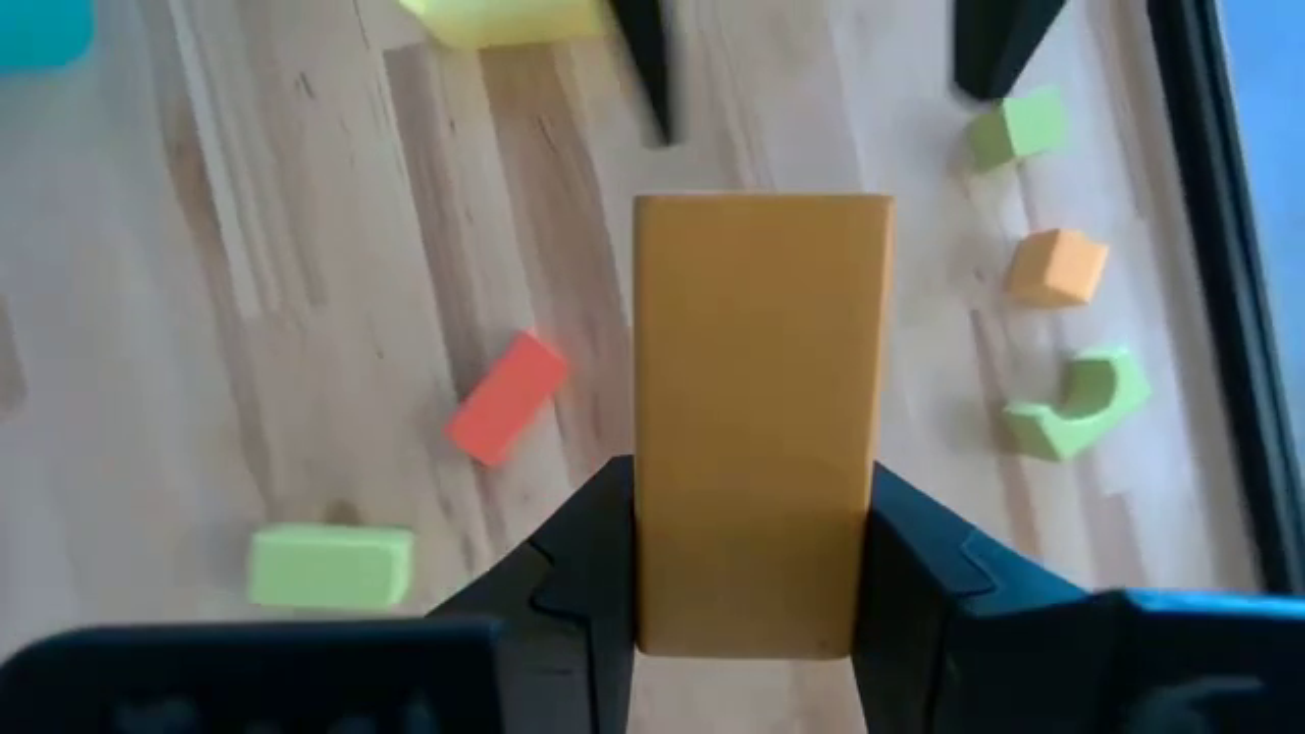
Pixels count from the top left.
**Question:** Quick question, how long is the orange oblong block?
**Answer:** 59 millimetres.

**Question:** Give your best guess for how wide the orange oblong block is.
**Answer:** 29 millimetres.

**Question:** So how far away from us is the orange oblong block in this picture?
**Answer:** 78 millimetres.

